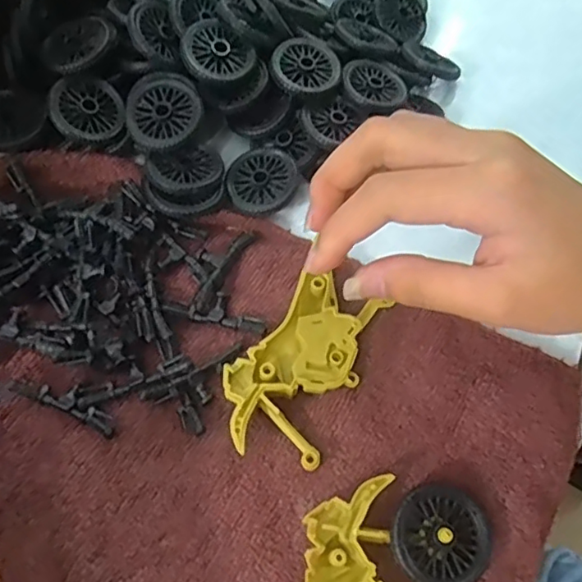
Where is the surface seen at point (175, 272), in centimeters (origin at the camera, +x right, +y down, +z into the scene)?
(-5.5, -0.9, 27.6)

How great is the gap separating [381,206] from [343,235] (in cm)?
1.9

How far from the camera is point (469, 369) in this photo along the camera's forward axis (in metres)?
0.255

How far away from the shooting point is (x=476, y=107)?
1.137 ft

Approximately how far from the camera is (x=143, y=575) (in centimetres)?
21.8

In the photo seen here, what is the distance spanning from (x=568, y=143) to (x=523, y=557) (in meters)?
0.236

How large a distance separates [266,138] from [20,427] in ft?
0.597

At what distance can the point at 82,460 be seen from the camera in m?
0.236

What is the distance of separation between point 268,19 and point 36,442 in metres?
0.235

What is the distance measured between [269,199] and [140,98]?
8.2cm

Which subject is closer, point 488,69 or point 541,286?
point 541,286

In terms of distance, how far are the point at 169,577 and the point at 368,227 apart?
15.1 cm

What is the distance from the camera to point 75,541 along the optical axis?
0.719ft

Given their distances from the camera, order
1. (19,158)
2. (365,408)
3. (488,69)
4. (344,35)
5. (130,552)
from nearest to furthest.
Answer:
(130,552)
(365,408)
(19,158)
(344,35)
(488,69)

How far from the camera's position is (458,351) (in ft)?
0.848

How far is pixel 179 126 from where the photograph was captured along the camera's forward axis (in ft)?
0.939

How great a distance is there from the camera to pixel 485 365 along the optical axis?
0.841 ft

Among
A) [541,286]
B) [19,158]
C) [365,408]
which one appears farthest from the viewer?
[19,158]

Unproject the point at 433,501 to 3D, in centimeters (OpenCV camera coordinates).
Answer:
(5.6, 8.2, 22.4)

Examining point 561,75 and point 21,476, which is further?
point 561,75

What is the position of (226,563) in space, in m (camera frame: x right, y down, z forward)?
(-0.025, 0.104, 0.219)

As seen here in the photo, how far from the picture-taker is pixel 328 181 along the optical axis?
22.4 cm
